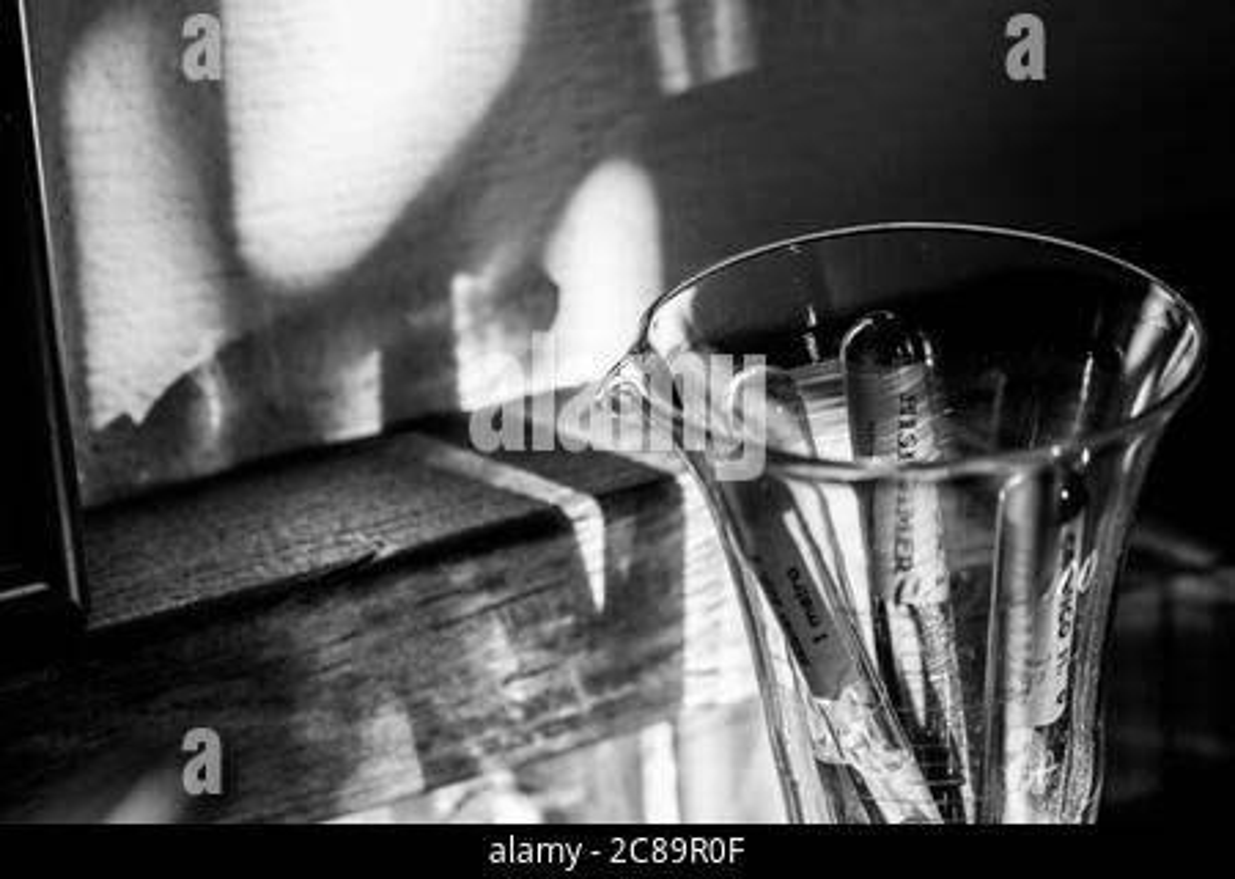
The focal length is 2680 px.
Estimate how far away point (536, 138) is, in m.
0.50
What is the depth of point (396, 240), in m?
0.50
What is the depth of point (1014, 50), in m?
0.55
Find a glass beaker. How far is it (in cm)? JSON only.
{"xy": [923, 501], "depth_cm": 36.9}
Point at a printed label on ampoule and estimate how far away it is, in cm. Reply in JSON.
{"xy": [904, 501], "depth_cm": 37.0}
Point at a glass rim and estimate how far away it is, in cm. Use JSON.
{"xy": [964, 462], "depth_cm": 35.8}
